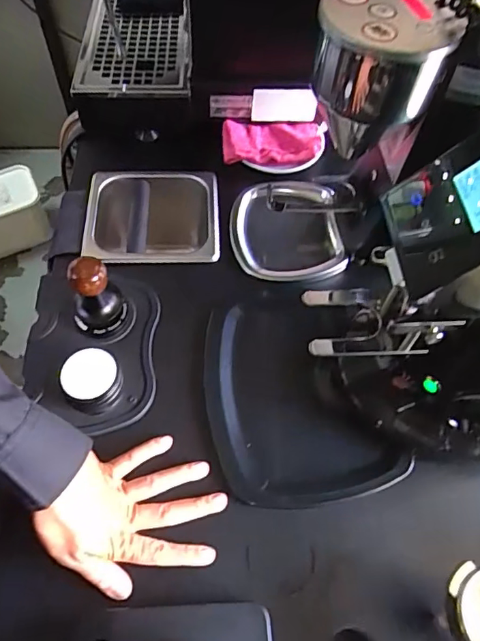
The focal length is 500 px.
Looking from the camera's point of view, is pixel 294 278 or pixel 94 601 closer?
pixel 94 601

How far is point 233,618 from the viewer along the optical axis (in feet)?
1.35

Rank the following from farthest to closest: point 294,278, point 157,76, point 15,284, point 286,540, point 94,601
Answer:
point 15,284, point 157,76, point 294,278, point 286,540, point 94,601

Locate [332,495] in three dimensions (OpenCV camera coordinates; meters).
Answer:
(0.088, 0.166, 0.484)

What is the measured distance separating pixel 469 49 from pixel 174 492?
463mm

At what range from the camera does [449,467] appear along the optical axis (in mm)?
508

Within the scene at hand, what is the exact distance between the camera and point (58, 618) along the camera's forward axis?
0.41 m

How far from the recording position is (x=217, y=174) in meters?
0.70

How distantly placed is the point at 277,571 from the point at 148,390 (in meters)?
0.22

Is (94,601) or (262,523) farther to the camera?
(262,523)

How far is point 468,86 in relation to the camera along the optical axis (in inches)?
16.73

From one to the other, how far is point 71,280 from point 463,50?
40.4 cm

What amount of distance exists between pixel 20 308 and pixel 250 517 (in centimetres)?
149.9

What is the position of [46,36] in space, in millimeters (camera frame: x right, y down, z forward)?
(-619, -908, 1537)

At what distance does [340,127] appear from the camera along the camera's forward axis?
0.47 m

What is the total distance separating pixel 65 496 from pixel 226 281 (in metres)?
0.32

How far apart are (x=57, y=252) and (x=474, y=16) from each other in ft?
1.66

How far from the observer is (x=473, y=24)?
39.2 cm

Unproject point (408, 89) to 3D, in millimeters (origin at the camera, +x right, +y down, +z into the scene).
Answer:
(146, -200, 432)

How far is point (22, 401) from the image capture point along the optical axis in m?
0.38

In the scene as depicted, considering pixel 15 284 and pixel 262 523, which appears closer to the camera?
pixel 262 523

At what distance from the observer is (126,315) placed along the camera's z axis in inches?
22.37

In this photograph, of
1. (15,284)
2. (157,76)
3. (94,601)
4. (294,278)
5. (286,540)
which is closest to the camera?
(94,601)
